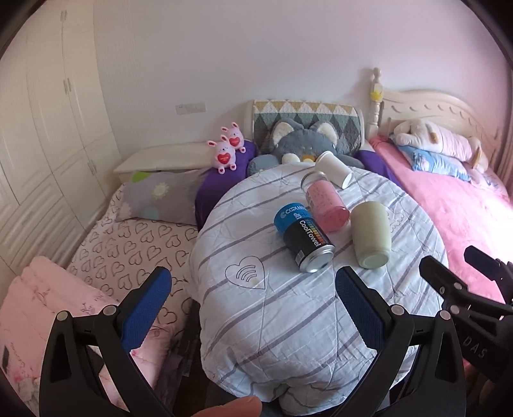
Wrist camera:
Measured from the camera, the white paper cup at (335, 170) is 0.461 meters away.
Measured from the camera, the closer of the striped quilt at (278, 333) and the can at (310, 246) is the striped quilt.
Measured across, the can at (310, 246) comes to 0.060 meters.
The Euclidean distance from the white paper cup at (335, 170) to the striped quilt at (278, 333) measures 0.396 meters.
